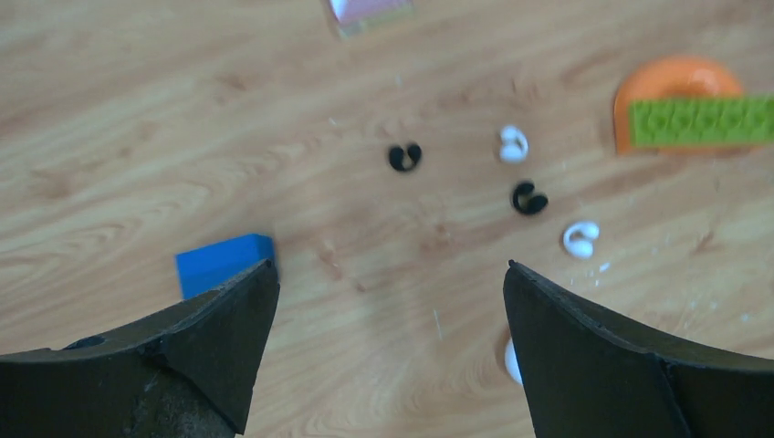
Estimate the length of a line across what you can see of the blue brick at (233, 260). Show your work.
Real size ≈ 7.0 cm
Opposite edges: (179, 277), (273, 249)
Apparent size = √((273 - 179)² + (277 - 249)²) = 98 px
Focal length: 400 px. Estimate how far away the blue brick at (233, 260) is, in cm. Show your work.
Depth = focal length · real size / apparent size = 400 · 7.0 / 98 = 28.6 cm
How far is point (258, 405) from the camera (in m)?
0.305
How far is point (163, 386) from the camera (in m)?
0.075
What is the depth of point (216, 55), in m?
0.351
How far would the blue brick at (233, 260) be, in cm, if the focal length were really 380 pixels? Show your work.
Depth = focal length · real size / apparent size = 380 · 7.0 / 98 = 27.1 cm
